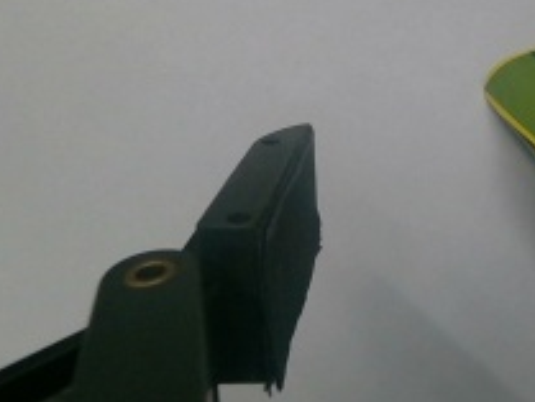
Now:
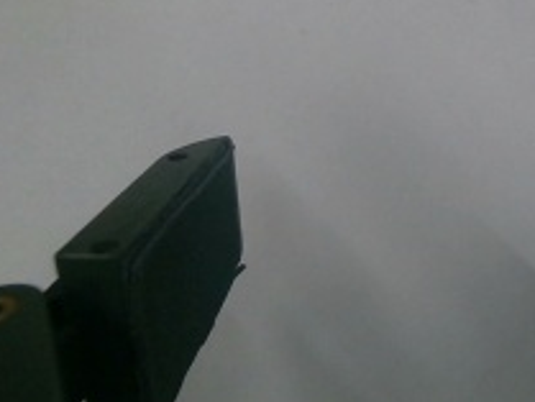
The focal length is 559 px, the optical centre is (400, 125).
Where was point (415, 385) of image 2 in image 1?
[392, 299]
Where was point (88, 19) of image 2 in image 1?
[138, 68]
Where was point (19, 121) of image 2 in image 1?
[95, 145]
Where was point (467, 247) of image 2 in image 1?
[429, 202]
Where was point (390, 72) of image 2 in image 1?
[367, 84]
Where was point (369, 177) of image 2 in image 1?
[354, 160]
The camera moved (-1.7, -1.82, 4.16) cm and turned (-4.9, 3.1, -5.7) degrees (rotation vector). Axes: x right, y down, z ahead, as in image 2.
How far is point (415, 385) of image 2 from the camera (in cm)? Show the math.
Same point in image 1: (392, 299)
Lens distortion: small
With the camera's turn undone = (392, 299) rotated by (4.9, -3.1, 5.7) degrees = (348, 245)
Parallax in y = 245 - 385 = -140 px
Pixels from centre = 245 - 125 = 120 px
Depth = (focal length * move down - pixels from centre * move ahead) / parallax = (559 * (-1.82) - 120 * 4.16) / (-140) = (-1017.38 - 499.2) / (-140) = -1516.58 / (-140) = 10.8 cm
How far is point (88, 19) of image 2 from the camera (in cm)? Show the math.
Same point in image 1: (138, 68)
Lens distortion: small
With the camera's turn undone = (138, 68) rotated by (4.9, -3.1, 5.7) degrees = (106, -12)
Parallax in y = -12 - 19 = -31 px
Pixels from centre = -12 - 125 = -137 px
Depth = (focal length * move down - pixels from centre * move ahead) / parallax = (559 * (-1.82) - (-137) * 4.16) / (-31) = (-1017.38 - (-569.92)) / (-31) = -447.46 / (-31) = 14.4 cm
